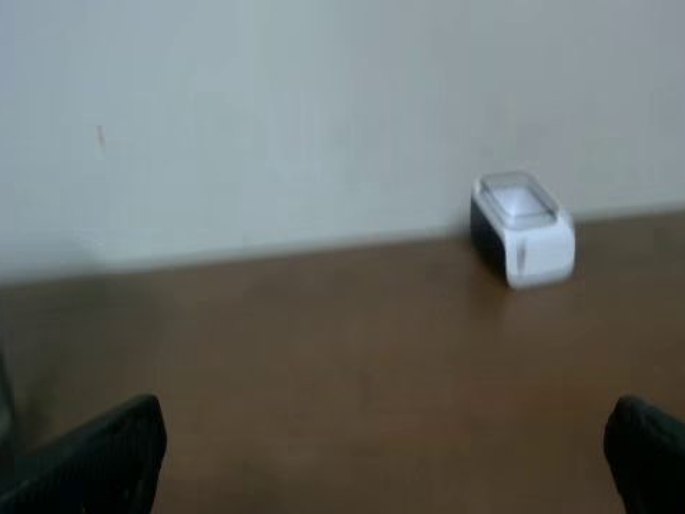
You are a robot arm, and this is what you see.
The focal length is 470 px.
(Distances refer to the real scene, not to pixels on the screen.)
how far is it the point at x=233, y=80 to the point at x=424, y=194
=> 26.8cm
Estimate depth: the point at x=680, y=373.
=> 36.1cm
Would you say the point at x=518, y=300 sits under 96cm away from the camera?
=> Yes
the point at x=327, y=381 vs the point at x=424, y=194, which is further away
=> The point at x=424, y=194
What is the distance between the camera and the point at x=141, y=199?
=> 57.1cm
Tell me the distance between the point at x=327, y=381 and the point at x=680, y=373.
=> 29.5cm
What's the depth of the point at x=503, y=67 in this frame?
=> 54.9cm
